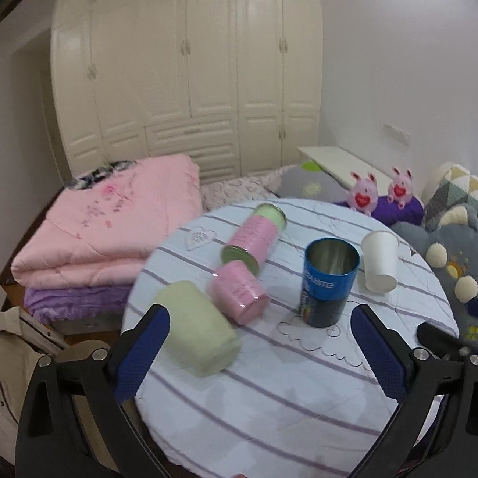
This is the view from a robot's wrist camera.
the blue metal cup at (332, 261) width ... 5.8 centimetres.
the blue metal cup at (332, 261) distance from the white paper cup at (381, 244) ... 12.1 centimetres.
